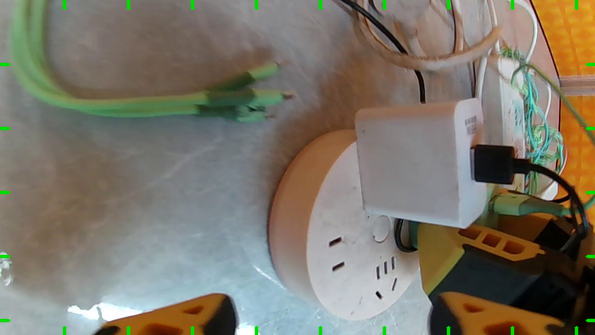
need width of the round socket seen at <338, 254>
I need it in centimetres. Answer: 5.0
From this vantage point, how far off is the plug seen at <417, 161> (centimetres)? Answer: 12.7
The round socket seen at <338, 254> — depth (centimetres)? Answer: 14.4
